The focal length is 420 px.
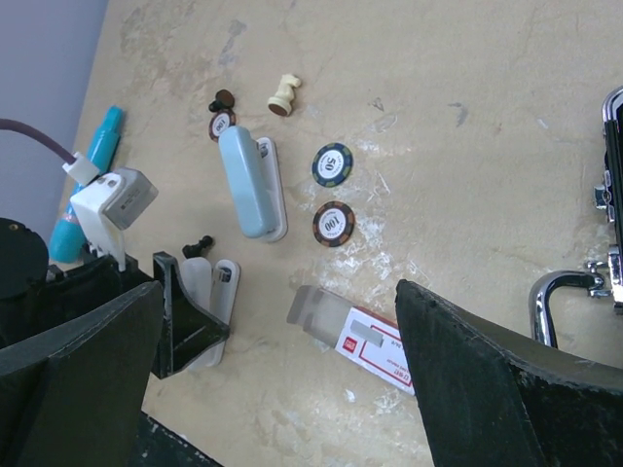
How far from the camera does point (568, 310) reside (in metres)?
0.262

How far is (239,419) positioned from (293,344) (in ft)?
0.304

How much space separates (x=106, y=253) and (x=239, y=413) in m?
0.191

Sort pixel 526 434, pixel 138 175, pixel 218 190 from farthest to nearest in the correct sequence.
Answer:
pixel 218 190, pixel 138 175, pixel 526 434

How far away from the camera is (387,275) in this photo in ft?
1.083

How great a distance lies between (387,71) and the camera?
0.363m

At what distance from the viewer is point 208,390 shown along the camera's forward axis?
413 millimetres

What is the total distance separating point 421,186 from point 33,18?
713 mm

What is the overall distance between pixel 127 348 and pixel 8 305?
0.525 feet

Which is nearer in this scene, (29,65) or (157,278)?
(157,278)

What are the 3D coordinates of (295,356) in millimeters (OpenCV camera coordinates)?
(-15, 106, 364)

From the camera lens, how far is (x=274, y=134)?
1.392 ft

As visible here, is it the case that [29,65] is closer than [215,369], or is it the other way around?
[215,369]

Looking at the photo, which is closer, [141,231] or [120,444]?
[120,444]

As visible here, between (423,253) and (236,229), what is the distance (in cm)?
19.7

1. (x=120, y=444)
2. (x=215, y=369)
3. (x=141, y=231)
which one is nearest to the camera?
(x=120, y=444)

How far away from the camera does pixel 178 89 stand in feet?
1.750

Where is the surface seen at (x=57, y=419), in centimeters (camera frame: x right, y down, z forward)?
(-5.0, 3.7, 7.9)

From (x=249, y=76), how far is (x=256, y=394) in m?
0.329

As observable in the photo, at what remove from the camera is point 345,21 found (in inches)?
15.71

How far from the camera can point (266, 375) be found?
14.86 inches

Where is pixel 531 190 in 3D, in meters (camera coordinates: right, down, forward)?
(0.142, -0.028, 0.286)

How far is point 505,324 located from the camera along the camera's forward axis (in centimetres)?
27.9
